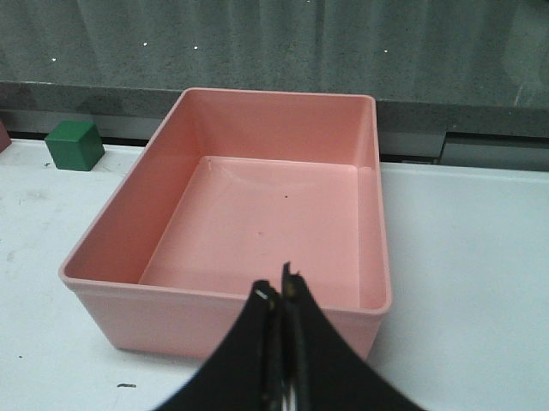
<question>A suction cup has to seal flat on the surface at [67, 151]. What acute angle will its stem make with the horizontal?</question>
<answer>about 1°</answer>
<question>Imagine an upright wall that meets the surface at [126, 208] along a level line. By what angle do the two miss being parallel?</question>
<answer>about 4°</answer>
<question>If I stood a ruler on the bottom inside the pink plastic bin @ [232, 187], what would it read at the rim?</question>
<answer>about 100mm</answer>
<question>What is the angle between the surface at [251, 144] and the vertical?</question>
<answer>about 1°</answer>
